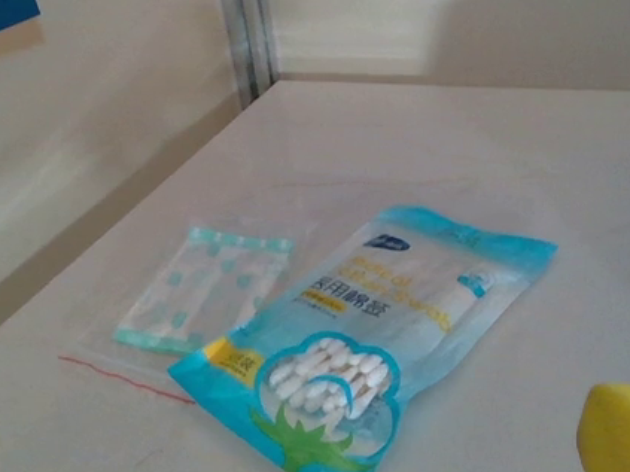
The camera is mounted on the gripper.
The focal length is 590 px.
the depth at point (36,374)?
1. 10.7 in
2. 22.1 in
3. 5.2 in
1
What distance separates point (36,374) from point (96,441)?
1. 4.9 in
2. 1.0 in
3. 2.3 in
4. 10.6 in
3
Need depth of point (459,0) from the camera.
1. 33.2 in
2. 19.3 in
2
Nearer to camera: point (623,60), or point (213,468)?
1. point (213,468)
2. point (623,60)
1
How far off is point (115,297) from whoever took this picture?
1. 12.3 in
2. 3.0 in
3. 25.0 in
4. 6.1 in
1
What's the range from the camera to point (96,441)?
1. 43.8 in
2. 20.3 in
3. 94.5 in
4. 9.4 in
4
